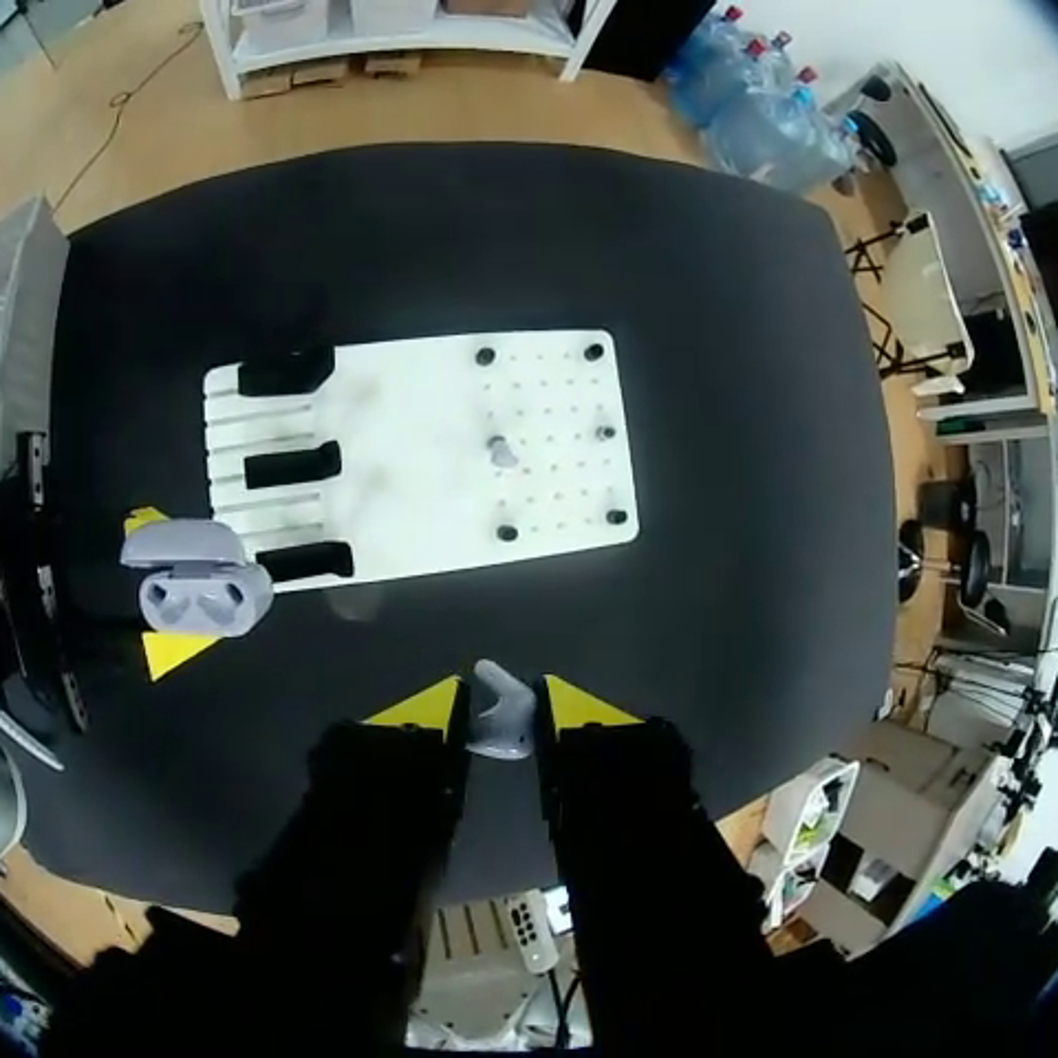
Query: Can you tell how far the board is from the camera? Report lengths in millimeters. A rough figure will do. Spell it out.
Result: Three hundred eighteen millimetres.
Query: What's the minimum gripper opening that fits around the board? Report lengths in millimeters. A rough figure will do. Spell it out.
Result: One hundred fifty-seven millimetres.
